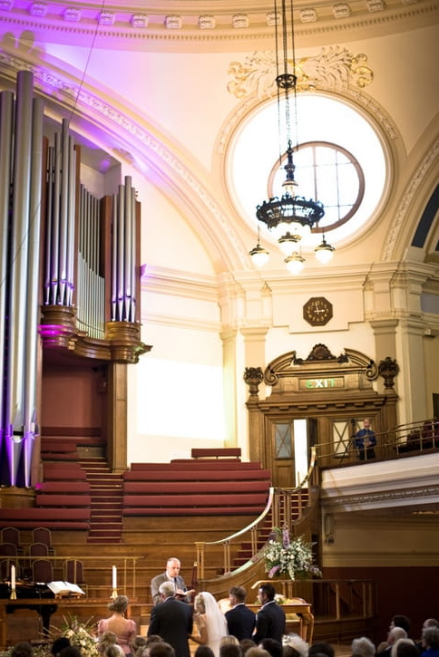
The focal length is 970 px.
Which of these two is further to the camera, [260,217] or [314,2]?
[314,2]

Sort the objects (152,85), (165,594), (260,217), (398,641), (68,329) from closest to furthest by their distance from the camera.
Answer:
(398,641)
(165,594)
(260,217)
(68,329)
(152,85)

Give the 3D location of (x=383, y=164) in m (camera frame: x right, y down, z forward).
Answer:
(3.45, -3.46, 20.57)

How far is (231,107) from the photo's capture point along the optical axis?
20297 mm

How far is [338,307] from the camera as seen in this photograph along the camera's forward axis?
65.6 feet

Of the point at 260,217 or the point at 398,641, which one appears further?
the point at 260,217

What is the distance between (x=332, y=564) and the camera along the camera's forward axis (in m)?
16.9

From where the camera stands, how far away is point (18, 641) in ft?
37.8

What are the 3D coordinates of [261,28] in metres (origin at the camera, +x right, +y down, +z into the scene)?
(0.86, -6.11, 19.86)

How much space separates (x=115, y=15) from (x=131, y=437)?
835 cm

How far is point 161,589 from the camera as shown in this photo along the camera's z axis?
843 centimetres

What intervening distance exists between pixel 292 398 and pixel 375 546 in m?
3.55

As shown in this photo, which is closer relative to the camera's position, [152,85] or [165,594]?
[165,594]

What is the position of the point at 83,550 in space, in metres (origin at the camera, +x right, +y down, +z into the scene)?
(-2.11, 3.46, 15.12)

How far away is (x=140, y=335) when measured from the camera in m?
18.8

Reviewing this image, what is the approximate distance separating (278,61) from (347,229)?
3.77 metres

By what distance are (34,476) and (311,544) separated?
15.2 ft

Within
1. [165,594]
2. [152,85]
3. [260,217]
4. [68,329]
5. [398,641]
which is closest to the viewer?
[398,641]

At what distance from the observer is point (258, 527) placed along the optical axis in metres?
16.1

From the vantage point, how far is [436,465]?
14.5m

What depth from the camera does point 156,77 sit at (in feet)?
65.3

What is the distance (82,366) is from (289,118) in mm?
7005

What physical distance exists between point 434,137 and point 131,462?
29.1 ft
